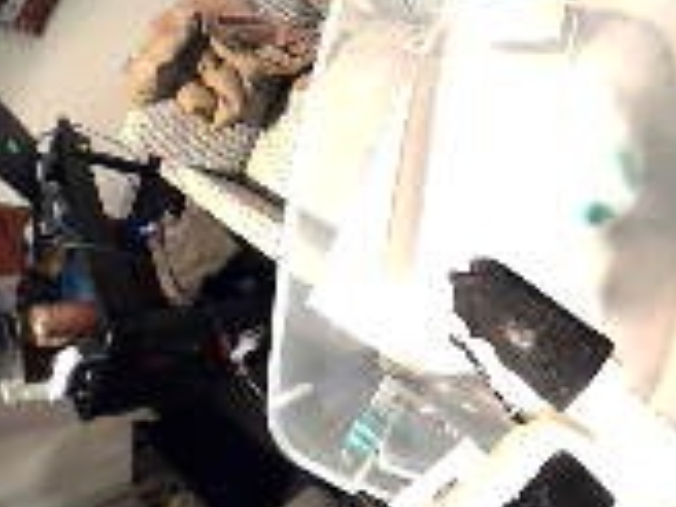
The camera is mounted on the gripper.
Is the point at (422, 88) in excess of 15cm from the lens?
Yes.
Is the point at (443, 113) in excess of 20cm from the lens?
Yes.
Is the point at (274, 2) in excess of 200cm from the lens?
No.
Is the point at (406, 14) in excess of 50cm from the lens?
No.
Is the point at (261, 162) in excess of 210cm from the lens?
No.
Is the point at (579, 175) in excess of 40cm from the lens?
No.
